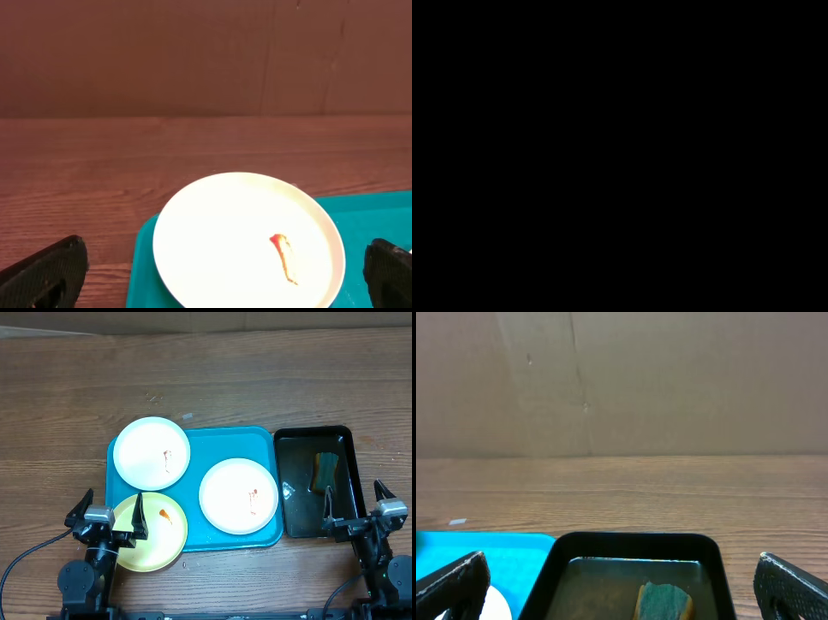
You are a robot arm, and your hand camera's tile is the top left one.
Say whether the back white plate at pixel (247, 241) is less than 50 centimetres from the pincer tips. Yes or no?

yes

